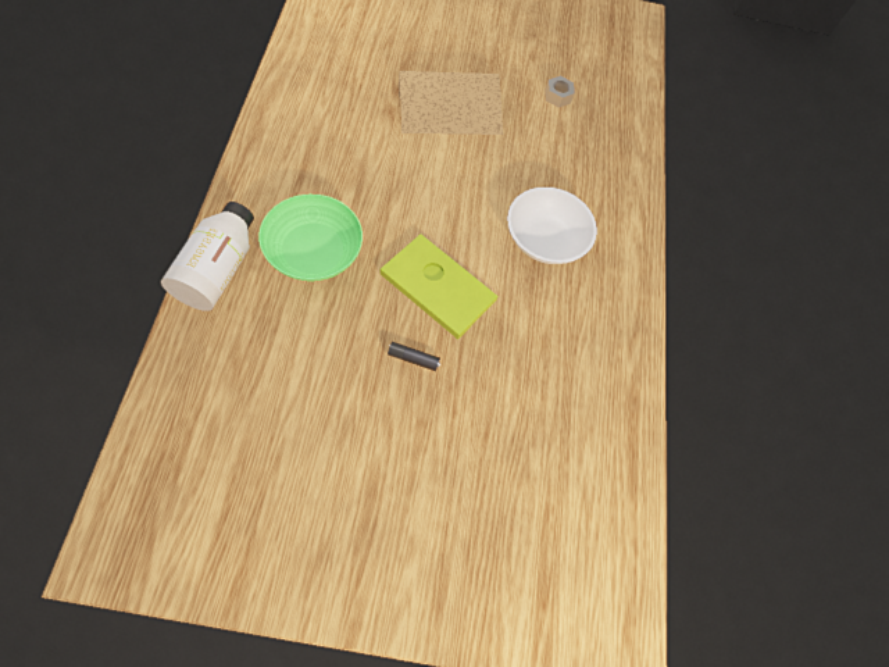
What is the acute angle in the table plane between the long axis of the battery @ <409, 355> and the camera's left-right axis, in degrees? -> 18°.
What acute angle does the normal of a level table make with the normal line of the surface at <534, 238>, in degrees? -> 1°.
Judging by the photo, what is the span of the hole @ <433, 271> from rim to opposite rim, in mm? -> 22 millimeters.
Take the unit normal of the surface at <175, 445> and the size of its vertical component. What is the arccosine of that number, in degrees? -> 0°.
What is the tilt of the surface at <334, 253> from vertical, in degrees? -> 88°.
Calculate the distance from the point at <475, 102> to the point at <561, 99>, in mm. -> 109 millimeters.
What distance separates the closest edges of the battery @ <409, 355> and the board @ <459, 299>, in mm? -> 31 millimeters.
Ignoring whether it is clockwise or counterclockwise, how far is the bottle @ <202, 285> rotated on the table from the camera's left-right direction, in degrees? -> 70°.
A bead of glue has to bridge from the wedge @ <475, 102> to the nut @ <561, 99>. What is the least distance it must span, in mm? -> 62 millimeters.
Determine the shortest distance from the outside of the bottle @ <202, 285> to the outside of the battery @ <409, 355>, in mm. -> 168 millimeters.
